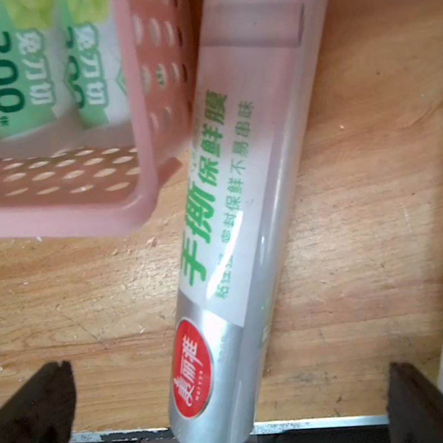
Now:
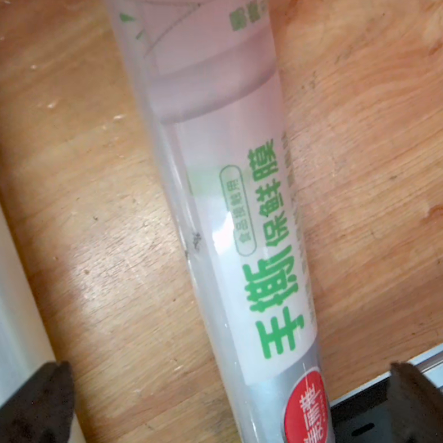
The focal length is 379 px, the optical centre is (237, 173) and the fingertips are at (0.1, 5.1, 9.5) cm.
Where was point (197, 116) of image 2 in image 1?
out of view
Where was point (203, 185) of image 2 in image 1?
out of view
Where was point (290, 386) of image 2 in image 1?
out of view
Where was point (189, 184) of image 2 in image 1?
out of view
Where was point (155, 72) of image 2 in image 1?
out of view
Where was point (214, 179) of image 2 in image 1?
out of view
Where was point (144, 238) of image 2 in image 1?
[413, 112]
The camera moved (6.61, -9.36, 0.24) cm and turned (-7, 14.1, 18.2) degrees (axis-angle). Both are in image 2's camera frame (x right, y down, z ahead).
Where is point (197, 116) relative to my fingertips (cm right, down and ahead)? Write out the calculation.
Match in image 1: out of view, so can't triangulate
Depth ≈ 11.0 cm
Right of the camera ≈ -1.2 cm
Down from the camera ≈ -1.5 cm
From the fingertips = (right, down, depth) - fingertips = (-1.2, -1.5, 11.0) - (0.1, 5.1, 9.5) = (-1.3, -6.6, 1.5) cm
If I closed now, would that point be between the fingertips? no
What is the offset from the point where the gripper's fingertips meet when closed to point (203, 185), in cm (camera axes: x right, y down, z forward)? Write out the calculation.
Match in image 1: out of view, so can't triangulate
Depth ≈ 11.9 cm
Right of the camera = (x - centre x) · depth / focal length = (203 - 237) · 11.9 / 379 = -1.1 cm
Down from the camera = (y - centre y) · depth / focal length = (185 - 173) · 11.9 / 379 = 0.4 cm
From the fingertips = (right, down, depth) - fingertips = (-1.1, 0.4, 11.9) - (0.1, 5.1, 9.5) = (-1.2, -4.7, 2.4) cm
If I closed now, would that point be between the fingertips? no
